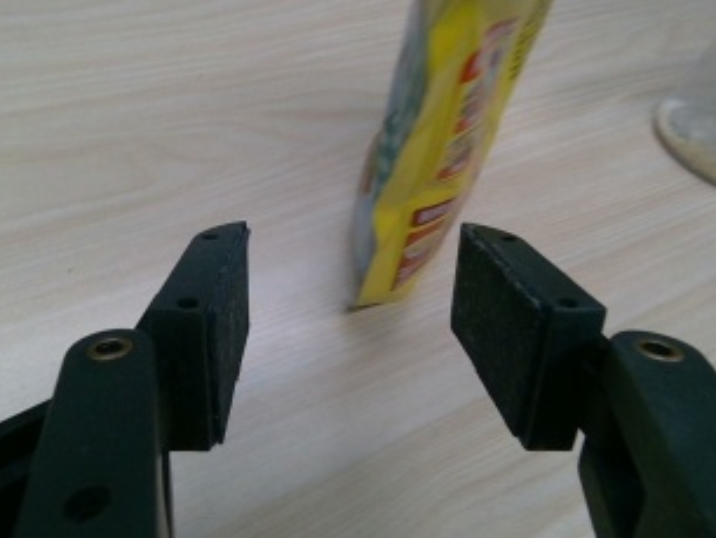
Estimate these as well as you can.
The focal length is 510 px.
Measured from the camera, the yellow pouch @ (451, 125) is 0.12 meters away.
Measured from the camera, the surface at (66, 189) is 0.18 meters away.
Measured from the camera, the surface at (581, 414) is 0.08 meters away.
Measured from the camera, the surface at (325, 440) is 0.15 meters away.
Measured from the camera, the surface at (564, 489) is 0.16 meters away.
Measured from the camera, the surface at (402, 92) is 0.12 meters away.
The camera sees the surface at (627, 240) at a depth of 0.23 meters.
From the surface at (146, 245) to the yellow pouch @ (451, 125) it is 0.11 meters.
